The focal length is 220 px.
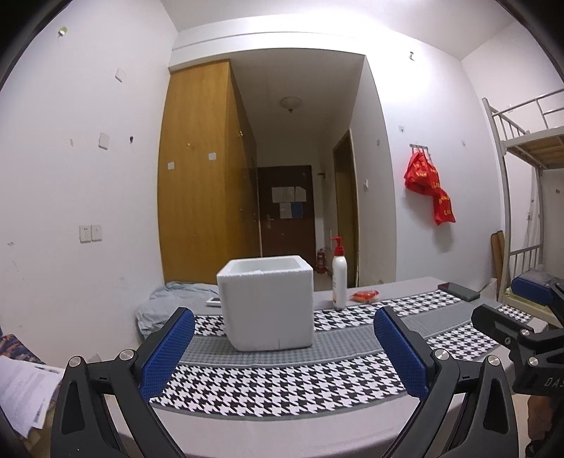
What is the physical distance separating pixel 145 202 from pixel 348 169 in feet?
8.442

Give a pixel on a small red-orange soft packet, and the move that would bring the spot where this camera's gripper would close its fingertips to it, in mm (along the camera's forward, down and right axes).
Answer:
(365, 296), offset (463, 115, 242)

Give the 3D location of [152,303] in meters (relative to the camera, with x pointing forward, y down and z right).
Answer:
(1.224, 0.393, -0.878)

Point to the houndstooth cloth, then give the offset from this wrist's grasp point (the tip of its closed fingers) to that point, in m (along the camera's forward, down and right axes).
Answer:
(282,373), offset (0.188, 0.181, -0.002)

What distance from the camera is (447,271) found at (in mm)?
1506

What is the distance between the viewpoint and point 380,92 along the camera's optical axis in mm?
1345

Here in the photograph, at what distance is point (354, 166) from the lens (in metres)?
2.213

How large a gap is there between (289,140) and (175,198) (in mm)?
3077

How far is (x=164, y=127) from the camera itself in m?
1.445

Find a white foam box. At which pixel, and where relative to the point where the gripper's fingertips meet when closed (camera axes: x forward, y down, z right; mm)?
(266, 303), offset (244, 68, -30)

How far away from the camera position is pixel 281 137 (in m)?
3.751

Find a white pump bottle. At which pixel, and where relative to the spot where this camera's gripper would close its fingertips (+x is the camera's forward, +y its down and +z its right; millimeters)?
(339, 274), offset (433, 45, 150)

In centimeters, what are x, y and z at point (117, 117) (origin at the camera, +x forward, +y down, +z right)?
(87.0, -78.9, -102.5)

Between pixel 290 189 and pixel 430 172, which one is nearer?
pixel 430 172

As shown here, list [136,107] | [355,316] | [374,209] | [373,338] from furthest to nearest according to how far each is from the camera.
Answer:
[374,209] > [136,107] > [355,316] > [373,338]

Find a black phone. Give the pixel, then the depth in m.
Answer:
[460, 291], 0.509 m

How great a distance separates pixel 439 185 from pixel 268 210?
310.8 cm

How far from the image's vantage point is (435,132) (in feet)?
4.525

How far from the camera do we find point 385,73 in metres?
1.316

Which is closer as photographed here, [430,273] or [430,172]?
[430,172]

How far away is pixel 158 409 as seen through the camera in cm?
20.4

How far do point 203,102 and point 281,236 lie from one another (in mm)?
2926
